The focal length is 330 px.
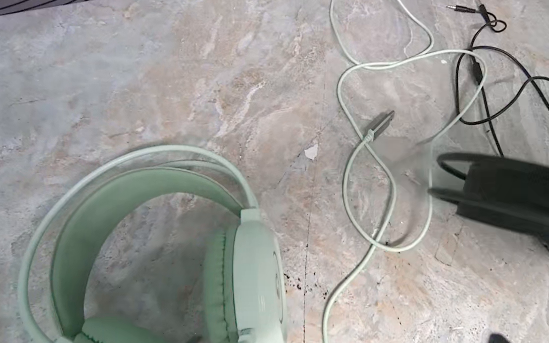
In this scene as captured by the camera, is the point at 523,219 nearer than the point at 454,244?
Yes

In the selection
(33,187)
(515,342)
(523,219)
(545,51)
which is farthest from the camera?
(545,51)

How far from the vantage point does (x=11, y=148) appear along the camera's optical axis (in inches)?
15.98

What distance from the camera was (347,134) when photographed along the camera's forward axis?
39.9 centimetres

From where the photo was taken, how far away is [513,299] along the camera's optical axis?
1.012 ft

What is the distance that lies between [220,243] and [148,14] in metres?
0.362

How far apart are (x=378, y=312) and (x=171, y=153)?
0.881 ft

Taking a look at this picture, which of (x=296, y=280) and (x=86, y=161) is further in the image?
(x=86, y=161)

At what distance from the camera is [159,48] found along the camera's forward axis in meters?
0.463

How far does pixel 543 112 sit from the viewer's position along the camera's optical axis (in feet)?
1.333

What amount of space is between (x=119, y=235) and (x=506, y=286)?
0.393 m

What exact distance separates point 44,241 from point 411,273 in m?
0.349

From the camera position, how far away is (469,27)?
0.480 m

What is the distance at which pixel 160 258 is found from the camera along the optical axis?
1.145 feet

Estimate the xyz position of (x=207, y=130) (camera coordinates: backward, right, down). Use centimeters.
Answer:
(-40.8, -7.1, -4.5)

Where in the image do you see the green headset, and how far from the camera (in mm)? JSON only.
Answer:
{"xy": [165, 263], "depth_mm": 347}

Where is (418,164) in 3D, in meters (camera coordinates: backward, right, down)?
(-0.378, 0.175, -0.008)

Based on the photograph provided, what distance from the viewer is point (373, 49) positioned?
460 millimetres
